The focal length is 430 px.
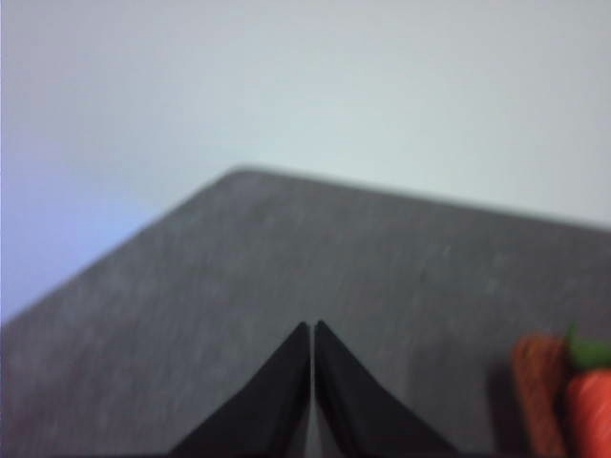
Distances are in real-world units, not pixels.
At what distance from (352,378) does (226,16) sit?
750 millimetres

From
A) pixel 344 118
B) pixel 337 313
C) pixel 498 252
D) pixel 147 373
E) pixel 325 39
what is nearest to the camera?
pixel 147 373

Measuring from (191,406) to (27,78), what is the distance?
784mm

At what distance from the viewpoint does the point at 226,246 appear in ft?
1.768

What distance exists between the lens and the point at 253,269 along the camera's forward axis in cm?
49.8

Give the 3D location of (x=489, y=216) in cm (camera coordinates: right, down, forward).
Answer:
(28.4, -2.0, 72.1)

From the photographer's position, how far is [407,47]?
2.241ft

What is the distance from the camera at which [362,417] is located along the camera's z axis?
3.07 inches

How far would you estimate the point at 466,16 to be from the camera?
648mm

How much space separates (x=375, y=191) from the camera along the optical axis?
2.559 feet

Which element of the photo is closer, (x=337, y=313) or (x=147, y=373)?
(x=147, y=373)

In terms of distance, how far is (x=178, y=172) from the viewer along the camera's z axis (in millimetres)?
847

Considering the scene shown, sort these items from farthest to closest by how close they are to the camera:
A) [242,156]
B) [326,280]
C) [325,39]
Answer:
[242,156] → [325,39] → [326,280]

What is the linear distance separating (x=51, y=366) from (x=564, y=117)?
0.736m

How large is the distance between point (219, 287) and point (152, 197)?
49.2 centimetres

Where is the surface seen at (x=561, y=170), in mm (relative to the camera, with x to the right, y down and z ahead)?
(398, -95, 712)

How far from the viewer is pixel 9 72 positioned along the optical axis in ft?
2.663

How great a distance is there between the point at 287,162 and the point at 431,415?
1.822 feet

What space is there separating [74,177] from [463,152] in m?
0.748

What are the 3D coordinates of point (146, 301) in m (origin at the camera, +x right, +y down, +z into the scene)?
(-0.168, 0.072, 0.427)

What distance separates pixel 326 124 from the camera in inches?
29.89

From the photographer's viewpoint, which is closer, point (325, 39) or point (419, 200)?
point (325, 39)

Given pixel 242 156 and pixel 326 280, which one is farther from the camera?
pixel 242 156
